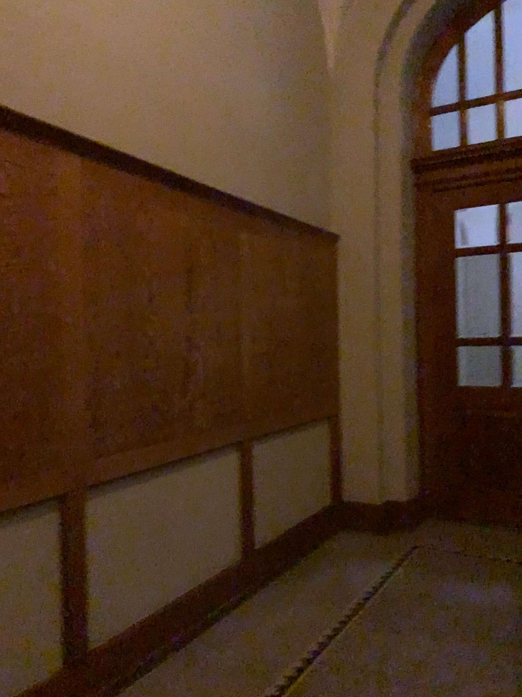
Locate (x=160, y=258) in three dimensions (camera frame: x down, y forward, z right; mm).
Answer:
(-389, 2742, -472)

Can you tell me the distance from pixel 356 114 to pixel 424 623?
3.49m

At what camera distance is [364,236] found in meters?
4.42

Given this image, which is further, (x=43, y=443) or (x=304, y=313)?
(x=304, y=313)

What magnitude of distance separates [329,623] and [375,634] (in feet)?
0.79

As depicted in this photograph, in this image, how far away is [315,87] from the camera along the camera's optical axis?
4.32 meters

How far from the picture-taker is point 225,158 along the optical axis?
333 cm

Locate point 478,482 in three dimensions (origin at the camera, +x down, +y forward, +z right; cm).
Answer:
(108, 442, 167)

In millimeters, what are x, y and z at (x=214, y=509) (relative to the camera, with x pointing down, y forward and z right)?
(919, 3164, -247)

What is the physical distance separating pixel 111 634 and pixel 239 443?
1.23 m

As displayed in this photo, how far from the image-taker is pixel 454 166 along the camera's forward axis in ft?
14.9

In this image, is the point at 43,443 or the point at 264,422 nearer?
the point at 43,443

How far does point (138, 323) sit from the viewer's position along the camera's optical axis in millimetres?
2598

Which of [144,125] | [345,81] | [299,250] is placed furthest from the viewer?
[345,81]

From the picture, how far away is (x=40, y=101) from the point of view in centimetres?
220

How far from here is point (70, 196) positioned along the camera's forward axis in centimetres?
226

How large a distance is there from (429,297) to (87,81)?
3142 millimetres

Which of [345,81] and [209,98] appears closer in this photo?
[209,98]

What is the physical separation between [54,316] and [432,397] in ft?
10.8

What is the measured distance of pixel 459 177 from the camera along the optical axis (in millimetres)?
4508

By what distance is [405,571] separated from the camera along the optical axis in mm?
3557

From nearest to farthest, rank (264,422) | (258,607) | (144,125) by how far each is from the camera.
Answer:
(144,125)
(258,607)
(264,422)

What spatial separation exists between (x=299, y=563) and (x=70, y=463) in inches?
80.6
